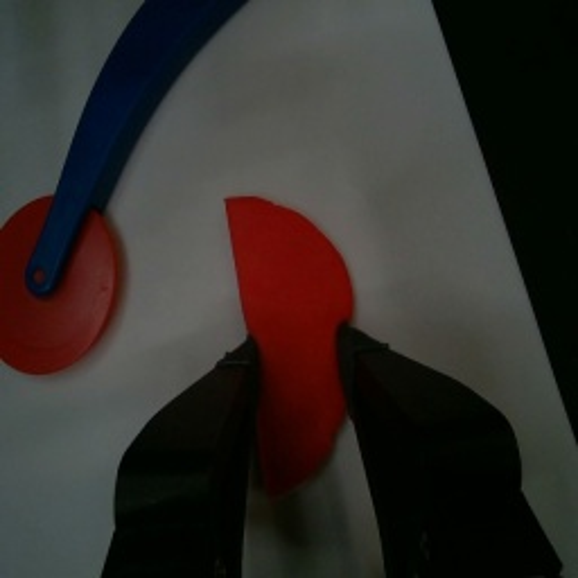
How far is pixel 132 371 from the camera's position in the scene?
0.151m

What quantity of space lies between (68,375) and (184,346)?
0.051 metres

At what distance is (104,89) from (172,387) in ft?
0.334

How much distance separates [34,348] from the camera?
0.474 feet

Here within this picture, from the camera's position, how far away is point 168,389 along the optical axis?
0.150m

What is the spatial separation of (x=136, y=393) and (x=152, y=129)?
0.295 feet

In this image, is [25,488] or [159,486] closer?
[159,486]

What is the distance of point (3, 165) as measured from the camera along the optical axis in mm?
166

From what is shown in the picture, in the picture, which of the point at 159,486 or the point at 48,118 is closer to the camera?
the point at 159,486

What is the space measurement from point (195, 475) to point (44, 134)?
0.161 metres

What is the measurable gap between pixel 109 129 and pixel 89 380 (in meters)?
0.082

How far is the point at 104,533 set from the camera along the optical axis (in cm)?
14.7

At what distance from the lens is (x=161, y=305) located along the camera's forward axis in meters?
0.154

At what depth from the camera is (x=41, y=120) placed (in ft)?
0.550

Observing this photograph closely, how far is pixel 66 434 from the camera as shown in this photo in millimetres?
151

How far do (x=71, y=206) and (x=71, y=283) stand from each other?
0.024 meters

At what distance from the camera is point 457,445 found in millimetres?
72

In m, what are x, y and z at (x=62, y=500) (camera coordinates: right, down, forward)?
(-0.097, 0.066, 0.149)

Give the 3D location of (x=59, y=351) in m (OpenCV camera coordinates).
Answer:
(-0.095, 0.018, 0.145)

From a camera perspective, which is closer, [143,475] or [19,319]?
[143,475]

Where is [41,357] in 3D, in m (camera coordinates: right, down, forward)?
(-0.102, 0.020, 0.144)
